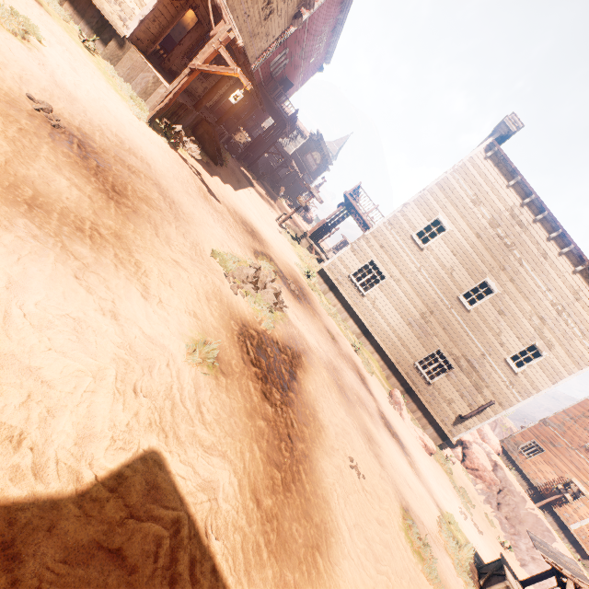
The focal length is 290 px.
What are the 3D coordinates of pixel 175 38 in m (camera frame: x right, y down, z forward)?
(-6.87, -14.78, 16.98)

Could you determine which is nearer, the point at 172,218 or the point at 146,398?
the point at 146,398

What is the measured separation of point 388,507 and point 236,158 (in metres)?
24.1

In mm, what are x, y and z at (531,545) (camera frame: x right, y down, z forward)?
(12070, 12773, 15000)

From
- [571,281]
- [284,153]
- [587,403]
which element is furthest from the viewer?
[284,153]

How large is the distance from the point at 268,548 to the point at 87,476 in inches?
77.1

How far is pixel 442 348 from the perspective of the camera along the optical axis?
1582 centimetres

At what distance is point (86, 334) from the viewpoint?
2771 millimetres

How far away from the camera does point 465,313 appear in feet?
50.5

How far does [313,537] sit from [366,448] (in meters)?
3.73

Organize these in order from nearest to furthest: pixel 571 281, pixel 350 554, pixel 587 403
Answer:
pixel 350 554
pixel 571 281
pixel 587 403

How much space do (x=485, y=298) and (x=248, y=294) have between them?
13.8m

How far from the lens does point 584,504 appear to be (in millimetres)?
20062

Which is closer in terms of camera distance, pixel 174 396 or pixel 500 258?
pixel 174 396

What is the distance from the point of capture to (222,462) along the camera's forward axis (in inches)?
124

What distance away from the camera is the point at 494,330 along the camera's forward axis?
50.0ft

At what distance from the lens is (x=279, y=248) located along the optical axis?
14.1 metres

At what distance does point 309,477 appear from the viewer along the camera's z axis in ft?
14.2

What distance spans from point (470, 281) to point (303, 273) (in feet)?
28.4

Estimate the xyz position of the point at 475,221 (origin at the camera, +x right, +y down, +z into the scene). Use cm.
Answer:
(913, -370, 1488)

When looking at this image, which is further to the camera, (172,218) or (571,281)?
(571,281)

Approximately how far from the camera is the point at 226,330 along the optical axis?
4980 millimetres

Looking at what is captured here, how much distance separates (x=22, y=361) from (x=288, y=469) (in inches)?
129
